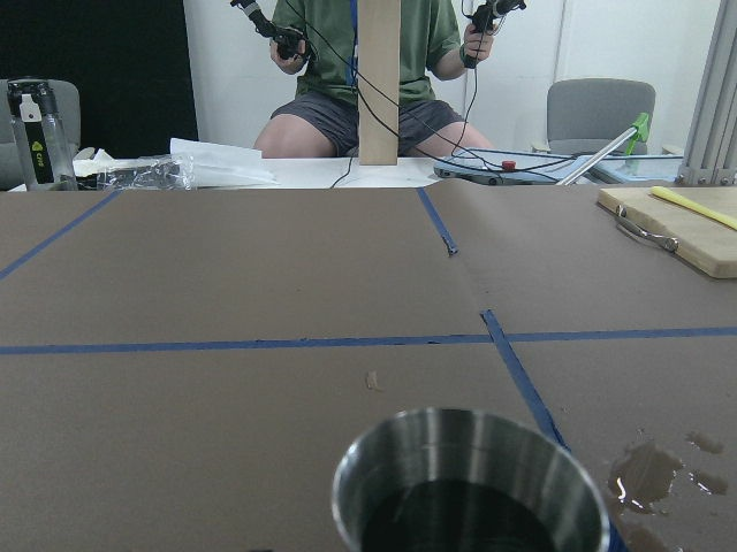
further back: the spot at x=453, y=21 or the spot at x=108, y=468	the spot at x=453, y=21
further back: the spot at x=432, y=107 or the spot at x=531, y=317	the spot at x=432, y=107
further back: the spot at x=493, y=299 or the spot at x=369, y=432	the spot at x=493, y=299
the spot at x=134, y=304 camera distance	419 millimetres
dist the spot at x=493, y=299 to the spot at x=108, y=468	290 millimetres
